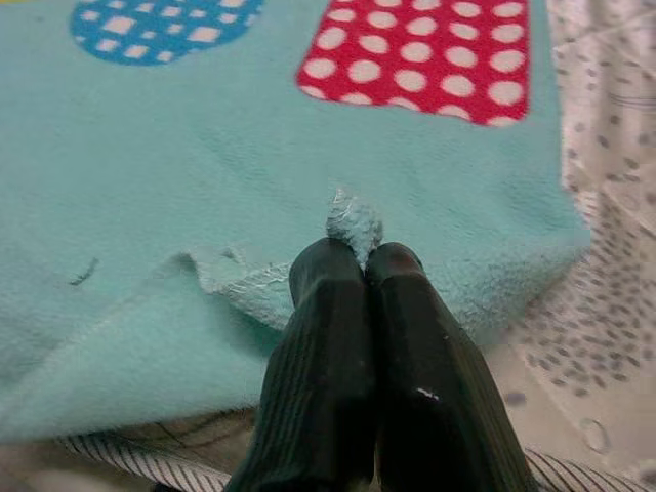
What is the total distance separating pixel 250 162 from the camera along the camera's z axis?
20.7 centimetres

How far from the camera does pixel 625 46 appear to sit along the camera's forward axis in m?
0.271

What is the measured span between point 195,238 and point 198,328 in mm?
48

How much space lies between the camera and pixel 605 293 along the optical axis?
17.6 cm

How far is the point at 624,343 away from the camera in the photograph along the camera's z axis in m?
0.164

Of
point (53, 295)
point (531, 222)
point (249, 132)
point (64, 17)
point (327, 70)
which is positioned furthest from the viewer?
point (64, 17)

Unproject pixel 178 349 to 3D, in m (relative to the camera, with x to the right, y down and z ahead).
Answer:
(-0.050, 0.036, 0.141)

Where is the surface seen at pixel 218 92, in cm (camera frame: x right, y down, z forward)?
(-6.3, -8.6, 24.0)

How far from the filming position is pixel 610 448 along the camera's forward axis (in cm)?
14.3

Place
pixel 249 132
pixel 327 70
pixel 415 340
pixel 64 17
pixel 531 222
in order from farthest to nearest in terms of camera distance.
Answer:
pixel 64 17, pixel 327 70, pixel 249 132, pixel 531 222, pixel 415 340

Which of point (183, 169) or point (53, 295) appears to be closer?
point (53, 295)

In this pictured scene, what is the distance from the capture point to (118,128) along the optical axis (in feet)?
0.729

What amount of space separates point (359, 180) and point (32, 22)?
0.850ft

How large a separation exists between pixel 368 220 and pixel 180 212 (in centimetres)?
11.8

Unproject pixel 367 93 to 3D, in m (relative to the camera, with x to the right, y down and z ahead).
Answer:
(0.023, -0.085, 0.240)

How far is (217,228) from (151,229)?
0.098ft

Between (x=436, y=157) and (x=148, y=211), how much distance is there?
0.141 meters

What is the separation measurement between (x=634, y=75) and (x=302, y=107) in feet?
0.675

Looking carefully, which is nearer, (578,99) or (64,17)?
(578,99)

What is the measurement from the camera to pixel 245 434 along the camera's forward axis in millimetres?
141

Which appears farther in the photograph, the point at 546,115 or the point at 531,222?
the point at 546,115

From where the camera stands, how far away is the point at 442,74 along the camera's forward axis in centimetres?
25.0

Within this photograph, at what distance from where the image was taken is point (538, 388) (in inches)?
5.98
